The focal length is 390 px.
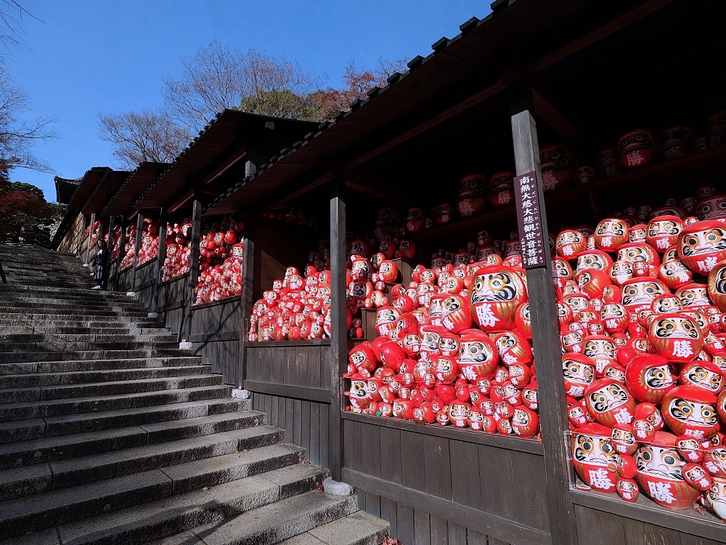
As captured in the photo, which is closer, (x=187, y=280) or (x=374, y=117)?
(x=374, y=117)

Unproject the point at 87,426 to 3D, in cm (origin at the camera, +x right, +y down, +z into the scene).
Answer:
(-355, 199, 508)

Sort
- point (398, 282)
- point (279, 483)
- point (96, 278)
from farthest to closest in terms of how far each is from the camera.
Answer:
point (96, 278), point (398, 282), point (279, 483)

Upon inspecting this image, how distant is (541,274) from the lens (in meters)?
3.14

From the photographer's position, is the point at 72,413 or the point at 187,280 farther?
the point at 187,280

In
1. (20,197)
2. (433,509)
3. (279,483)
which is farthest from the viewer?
(20,197)

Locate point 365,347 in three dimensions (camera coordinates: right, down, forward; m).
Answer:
(0.03, 0.95, 4.98)

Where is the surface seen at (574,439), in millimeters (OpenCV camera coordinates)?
(1570, 1241, 2922)

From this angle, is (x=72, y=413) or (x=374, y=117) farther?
(x=72, y=413)

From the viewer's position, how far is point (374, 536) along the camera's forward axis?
4.16 meters

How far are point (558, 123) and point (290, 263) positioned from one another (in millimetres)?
5575

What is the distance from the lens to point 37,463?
4.32m

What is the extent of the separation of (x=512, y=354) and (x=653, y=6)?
2784 mm

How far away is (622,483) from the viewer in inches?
105

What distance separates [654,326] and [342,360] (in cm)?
335

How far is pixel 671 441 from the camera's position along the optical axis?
2609mm

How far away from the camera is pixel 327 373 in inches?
212

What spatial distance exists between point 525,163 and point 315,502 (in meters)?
4.28

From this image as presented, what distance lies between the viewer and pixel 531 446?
10.2ft

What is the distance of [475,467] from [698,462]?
1.61 meters

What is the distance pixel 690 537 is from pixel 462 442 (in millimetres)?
1643

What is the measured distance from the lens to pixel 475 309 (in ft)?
12.9

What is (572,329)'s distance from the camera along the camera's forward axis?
3469mm
